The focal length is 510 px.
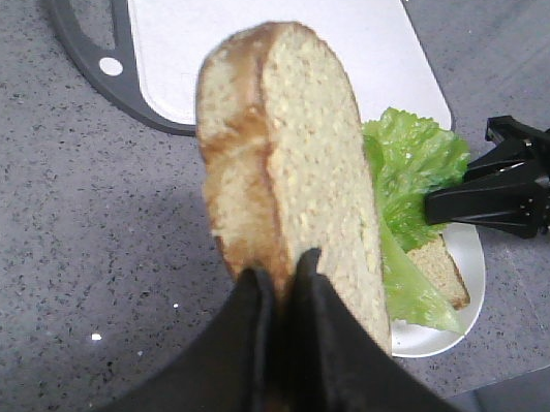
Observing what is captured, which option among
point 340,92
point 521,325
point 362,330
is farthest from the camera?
point 521,325

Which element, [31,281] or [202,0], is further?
[202,0]

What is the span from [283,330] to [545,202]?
0.27 meters

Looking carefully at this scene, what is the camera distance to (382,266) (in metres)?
0.19

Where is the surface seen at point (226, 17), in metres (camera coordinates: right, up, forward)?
(-0.040, 0.159, 0.424)

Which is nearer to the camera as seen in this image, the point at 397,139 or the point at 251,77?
the point at 251,77

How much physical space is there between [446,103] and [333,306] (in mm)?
444

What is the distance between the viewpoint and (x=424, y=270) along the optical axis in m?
0.36

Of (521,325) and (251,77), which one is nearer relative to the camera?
(251,77)

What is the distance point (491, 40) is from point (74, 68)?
0.50 m

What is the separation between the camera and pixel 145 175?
0.33 meters

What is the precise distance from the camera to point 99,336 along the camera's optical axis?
10.79 inches

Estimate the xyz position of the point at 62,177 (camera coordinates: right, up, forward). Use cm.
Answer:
(-12.6, 1.7, 30.6)

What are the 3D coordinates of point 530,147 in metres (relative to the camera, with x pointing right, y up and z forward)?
(0.170, 0.039, 0.333)

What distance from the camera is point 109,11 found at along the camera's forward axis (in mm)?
379

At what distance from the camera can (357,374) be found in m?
0.08

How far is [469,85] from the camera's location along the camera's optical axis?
547 mm

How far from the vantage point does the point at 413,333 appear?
35.5 centimetres

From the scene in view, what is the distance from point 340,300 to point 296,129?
46mm

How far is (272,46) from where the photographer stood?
121 millimetres

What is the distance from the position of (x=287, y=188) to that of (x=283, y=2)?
15.50 inches

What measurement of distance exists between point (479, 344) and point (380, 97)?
225 millimetres

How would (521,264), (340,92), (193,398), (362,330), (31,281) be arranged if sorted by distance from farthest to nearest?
(521,264) → (31,281) → (340,92) → (362,330) → (193,398)
